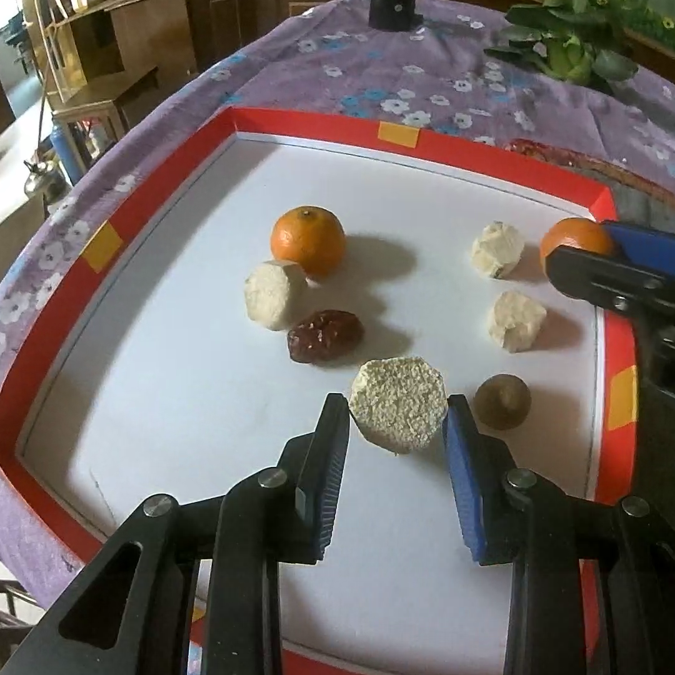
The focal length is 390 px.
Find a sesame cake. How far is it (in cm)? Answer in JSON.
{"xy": [397, 411], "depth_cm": 11.2}
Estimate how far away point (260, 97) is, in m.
0.28
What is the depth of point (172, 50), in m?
1.01
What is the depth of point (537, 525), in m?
0.06
